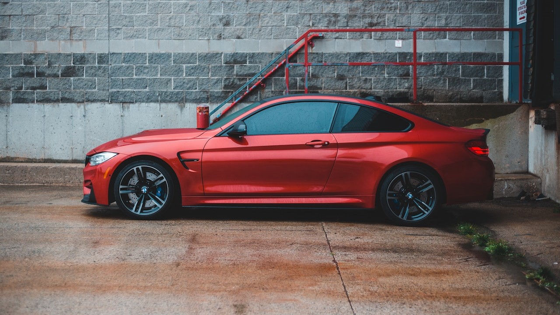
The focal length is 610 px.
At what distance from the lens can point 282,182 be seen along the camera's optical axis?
7066 millimetres

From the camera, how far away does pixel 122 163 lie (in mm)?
7152

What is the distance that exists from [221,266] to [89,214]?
308 cm

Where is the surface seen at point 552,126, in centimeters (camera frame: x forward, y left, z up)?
(884, -392, 45)

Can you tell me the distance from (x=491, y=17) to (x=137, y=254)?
8.30m

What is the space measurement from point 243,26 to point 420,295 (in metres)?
7.64

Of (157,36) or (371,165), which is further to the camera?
(157,36)

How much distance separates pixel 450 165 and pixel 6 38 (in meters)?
8.54

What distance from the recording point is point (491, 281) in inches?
197

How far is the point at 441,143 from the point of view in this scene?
23.3 feet

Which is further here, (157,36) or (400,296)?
(157,36)

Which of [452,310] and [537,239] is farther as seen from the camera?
[537,239]

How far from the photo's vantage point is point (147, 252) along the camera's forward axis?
18.8ft

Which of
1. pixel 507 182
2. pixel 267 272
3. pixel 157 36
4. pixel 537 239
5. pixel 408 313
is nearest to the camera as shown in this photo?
pixel 408 313

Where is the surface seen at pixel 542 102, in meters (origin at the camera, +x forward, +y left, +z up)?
(9.27, -3.96, 0.84)

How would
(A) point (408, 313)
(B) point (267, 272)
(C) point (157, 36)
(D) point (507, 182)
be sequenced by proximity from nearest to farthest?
(A) point (408, 313), (B) point (267, 272), (D) point (507, 182), (C) point (157, 36)

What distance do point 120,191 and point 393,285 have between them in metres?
3.64

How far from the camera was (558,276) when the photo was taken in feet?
17.0

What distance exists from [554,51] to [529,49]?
0.75 metres

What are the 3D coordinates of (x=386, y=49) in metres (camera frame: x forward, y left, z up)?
(11.20, -1.94, 1.98)

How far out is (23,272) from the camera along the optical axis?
5.04m

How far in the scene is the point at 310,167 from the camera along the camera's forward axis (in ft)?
23.1

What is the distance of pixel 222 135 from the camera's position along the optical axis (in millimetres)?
7184
